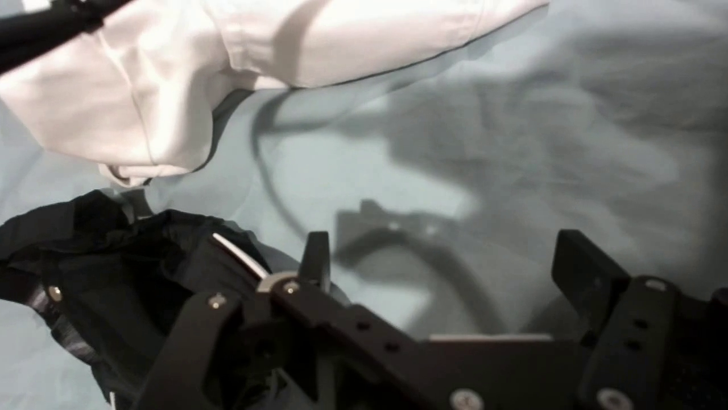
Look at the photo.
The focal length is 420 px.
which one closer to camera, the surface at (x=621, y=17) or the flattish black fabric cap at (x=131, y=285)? surface at (x=621, y=17)
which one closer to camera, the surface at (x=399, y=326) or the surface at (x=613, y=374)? surface at (x=613, y=374)
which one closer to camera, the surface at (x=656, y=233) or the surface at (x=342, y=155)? surface at (x=656, y=233)
